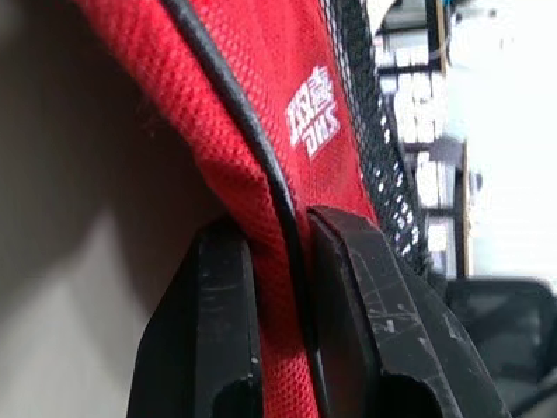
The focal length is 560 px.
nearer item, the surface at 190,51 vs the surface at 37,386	The surface at 190,51.
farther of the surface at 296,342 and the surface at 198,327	The surface at 296,342.
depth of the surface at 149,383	6.3 centimetres.
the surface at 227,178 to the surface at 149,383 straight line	2.8 centimetres.
